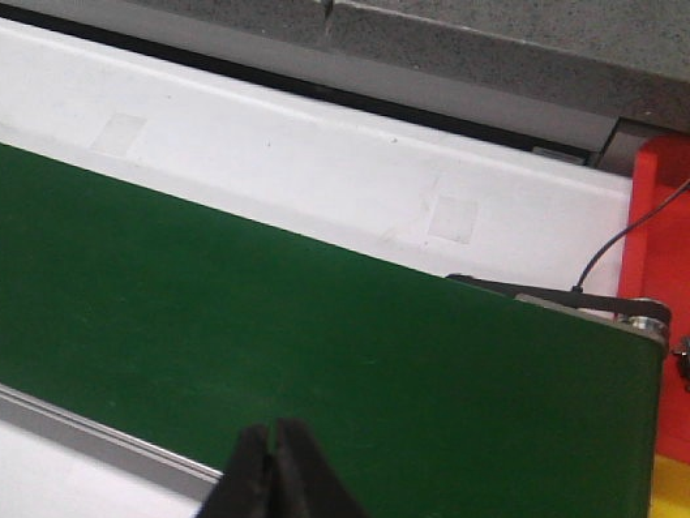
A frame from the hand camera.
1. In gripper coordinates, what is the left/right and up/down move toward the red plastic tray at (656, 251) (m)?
right: 0.264 m and down: 0.056 m
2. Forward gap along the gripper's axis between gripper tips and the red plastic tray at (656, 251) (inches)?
13.2 in
